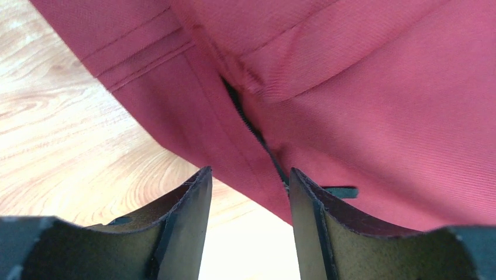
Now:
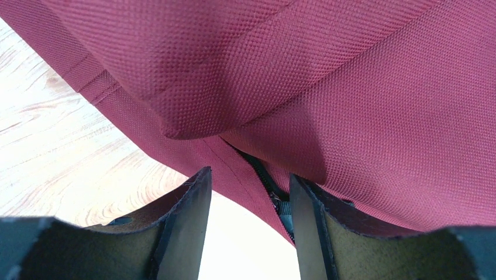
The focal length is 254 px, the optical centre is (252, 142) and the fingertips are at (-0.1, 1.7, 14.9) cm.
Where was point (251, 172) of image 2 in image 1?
[266, 162]
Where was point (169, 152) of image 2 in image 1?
[184, 142]
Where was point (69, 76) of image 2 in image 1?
[90, 60]
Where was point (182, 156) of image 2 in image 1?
[196, 147]
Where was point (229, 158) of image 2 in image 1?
[245, 148]
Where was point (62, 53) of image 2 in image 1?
[88, 34]
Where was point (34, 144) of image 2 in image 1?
[23, 138]
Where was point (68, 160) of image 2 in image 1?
[61, 156]
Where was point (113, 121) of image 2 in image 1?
[128, 109]
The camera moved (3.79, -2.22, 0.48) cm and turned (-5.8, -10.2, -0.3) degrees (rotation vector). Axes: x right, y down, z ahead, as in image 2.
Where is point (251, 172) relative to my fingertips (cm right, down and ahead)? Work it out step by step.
In image 1: (266, 162)
Lens distortion: small
Corrected for the turn = (266, 162) rotated by (5.8, 10.2, 0.3) degrees = (312, 137)
Disparity in x = 312 - 251 = 61 px
Pixels from centre = 312 - 252 = 60 px
Depth = (focal length * move right - pixels from centre * move ahead) / disparity = (254 * 3.79 - 60 * 0.48) / 61 = (962.66 - 28.8) / 61 = 933.86 / 61 = 15.3 cm
Right of the camera = (x - centre x) * depth / focal length = (251 - 252) * 15.3 / 254 = -0.1 cm
Down from the camera = (y - centre y) * depth / focal length = (172 - 142) * 15.3 / 254 = 1.8 cm
From the fingertips = (right, down, depth) - fingertips = (-0.1, 1.8, 15.3) - (-0.1, 1.7, 14.9) = (0.0, 0.1, 0.4) cm
Between the fingers? yes
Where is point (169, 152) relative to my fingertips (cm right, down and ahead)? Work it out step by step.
In image 1: (184, 142)
Lens distortion: small
Corrected for the turn = (184, 142) rotated by (5.8, 10.2, 0.3) degrees = (231, 116)
Disparity in x = 231 - 169 = 62 px
Pixels from centre = 231 - 252 = -21 px
Depth = (focal length * move right - pixels from centre * move ahead) / disparity = (254 * 3.79 - (-21) * 0.48) / 62 = (962.66 - (-10.08)) / 62 = 972.74 / 62 = 15.7 cm
Right of the camera = (x - centre x) * depth / focal length = (169 - 252) * 15.7 / 254 = -5.1 cm
Down from the camera = (y - centre y) * depth / focal length = (152 - 142) * 15.7 / 254 = 0.6 cm
From the fingertips = (right, down, depth) - fingertips = (-5.1, 0.6, 15.7) - (-0.1, 1.7, 14.9) = (-5.0, -1.1, 0.8) cm
Between the fingers? no
